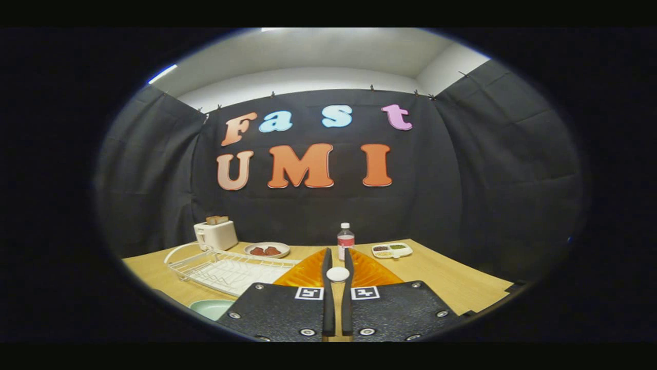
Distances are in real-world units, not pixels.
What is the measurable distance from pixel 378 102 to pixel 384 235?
2.908 feet

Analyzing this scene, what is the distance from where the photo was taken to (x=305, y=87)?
1.020 meters

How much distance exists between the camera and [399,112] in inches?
33.87

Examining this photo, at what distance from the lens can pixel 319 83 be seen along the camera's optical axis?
1026 millimetres

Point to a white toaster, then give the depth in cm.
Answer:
(216, 235), 54.1 cm

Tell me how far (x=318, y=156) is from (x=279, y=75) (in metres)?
1.048

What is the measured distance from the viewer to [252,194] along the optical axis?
83.3cm

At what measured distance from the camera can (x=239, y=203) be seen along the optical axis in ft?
2.728

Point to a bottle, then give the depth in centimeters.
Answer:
(346, 240), 54.6 centimeters

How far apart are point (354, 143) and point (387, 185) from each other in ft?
0.994

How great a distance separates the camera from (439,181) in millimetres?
790

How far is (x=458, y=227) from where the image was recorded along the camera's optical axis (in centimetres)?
74.3

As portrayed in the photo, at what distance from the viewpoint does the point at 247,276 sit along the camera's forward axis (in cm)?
39.8

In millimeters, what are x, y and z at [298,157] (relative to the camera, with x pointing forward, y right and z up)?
(846, -178, 204)

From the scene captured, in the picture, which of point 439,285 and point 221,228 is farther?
point 221,228

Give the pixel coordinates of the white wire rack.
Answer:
[226, 267]

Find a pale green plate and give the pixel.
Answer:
(212, 309)

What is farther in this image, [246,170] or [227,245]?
[246,170]

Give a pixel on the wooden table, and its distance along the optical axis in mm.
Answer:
(451, 280), 299 mm

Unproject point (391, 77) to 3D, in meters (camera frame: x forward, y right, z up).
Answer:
(1.043, 0.499, 1.110)

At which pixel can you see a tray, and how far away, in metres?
[391, 250], 0.620 metres

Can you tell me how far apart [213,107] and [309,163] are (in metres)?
1.172

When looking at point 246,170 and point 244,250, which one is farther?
point 246,170
